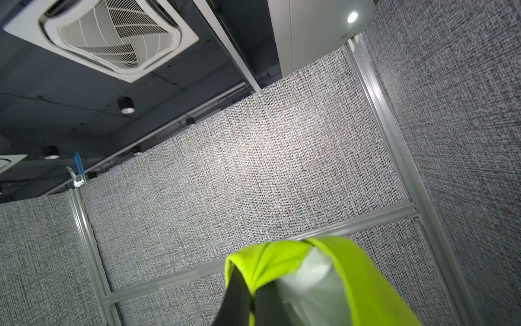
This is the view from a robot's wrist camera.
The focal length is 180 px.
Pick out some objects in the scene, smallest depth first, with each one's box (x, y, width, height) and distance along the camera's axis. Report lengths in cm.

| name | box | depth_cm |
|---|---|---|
| blue and white clamp | [66, 152, 20, 36] | 84.2 |
| white ceiling air conditioner | [4, 0, 194, 82] | 154.5 |

